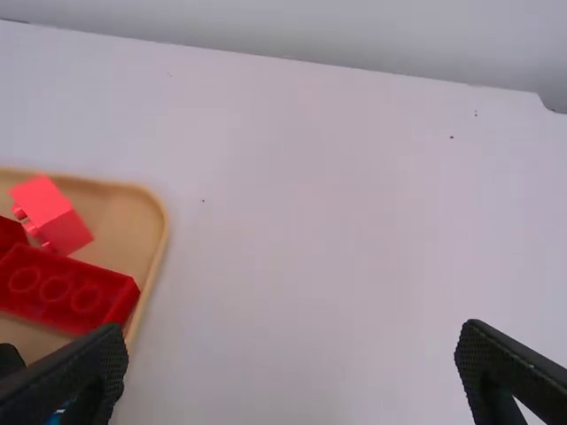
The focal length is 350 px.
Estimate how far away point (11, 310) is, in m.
0.162
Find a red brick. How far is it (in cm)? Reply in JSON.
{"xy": [66, 284], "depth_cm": 16.6}
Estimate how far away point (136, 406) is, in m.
0.163
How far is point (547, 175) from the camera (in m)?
0.282
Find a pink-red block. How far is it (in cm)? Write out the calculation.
Position in the image: (56, 217)
Edges: (23, 182), (73, 251)
Apparent span = sqrt((73 - 23)**2 + (251 - 182)**2) = 85 px
Actual span ~ 4.6 cm
Depth = focal length * actual span / apparent span = 350 * 4.6 / 85 = 18.9 cm
